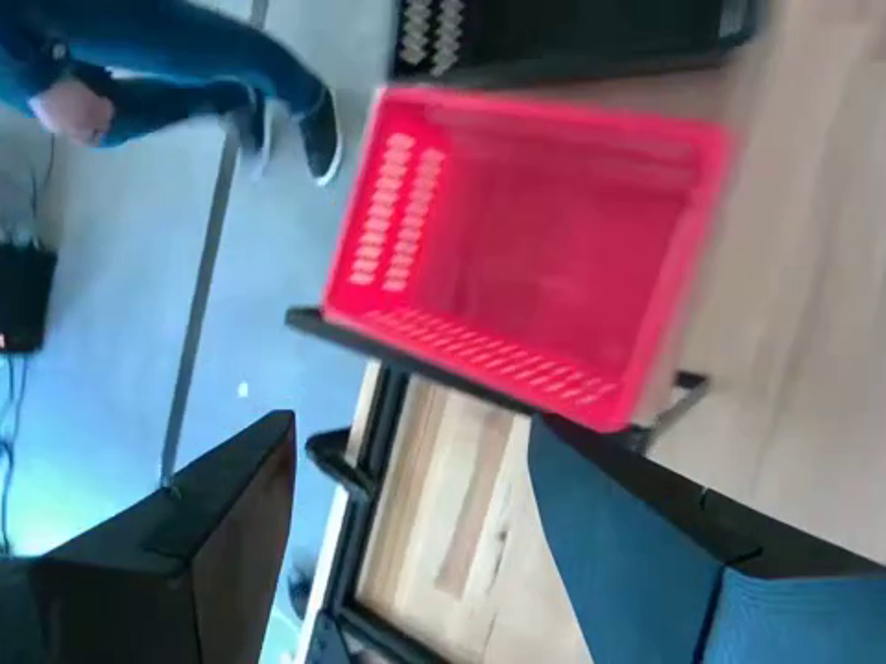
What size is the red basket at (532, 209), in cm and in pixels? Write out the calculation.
Real span ≈ 15.2 cm
Opposite edges: (353, 197), (683, 285)
Span in pixels = √((683 − 353)² + (285 − 197)²) = 342 px
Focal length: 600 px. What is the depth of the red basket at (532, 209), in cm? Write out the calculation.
Distance from the camera = focal length × real span ÷ span in pixels = 600 × 15.2 ÷ 342 = 26.7 cm
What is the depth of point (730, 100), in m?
0.247
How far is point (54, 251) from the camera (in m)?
2.590
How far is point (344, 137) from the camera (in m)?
1.695
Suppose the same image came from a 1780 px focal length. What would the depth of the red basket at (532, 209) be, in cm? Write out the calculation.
Distance from the camera = focal length × real span ÷ span in pixels = 1780 × 15.2 ÷ 342 = 79.1 cm
